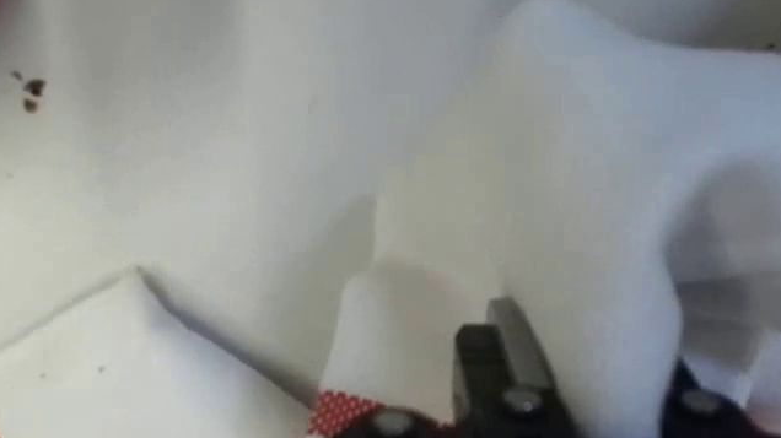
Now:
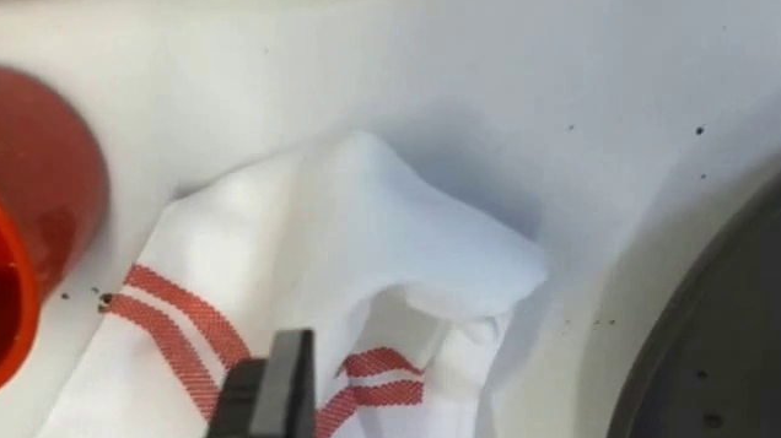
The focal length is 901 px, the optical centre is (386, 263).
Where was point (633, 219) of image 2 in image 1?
out of view
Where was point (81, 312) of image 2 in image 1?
[1, 112]
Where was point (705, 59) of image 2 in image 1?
out of view
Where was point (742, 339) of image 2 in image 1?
out of view
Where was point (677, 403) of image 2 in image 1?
out of view
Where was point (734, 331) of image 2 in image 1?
out of view
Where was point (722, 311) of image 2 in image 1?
out of view
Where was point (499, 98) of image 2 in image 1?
out of view
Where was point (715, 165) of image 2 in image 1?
out of view
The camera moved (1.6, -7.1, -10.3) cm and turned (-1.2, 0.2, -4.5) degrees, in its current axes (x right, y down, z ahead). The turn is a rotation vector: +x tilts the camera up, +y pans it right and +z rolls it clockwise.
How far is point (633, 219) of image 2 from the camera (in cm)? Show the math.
Match in image 1: out of view, so can't triangulate
Depth: about 30.8 cm
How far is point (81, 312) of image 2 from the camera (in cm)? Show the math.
Match in image 1: (1, 112)
Lens distortion: small
Without the rotation = (1, 112) rotated by (1.2, -0.2, 4.5) degrees = (10, 62)
Shift in y = 62 - 312 = -250 px
Pixels from centre = 62 - 263 = -201 px
Depth = (focal length * move down - pixels from centre * move ahead) / shift = (901 * (-7.1) - (-201) * (-10.3)) / (-250) = (-6397.1 - 2070.3) / (-250) = -8467.4 / (-250) = 33.9 cm
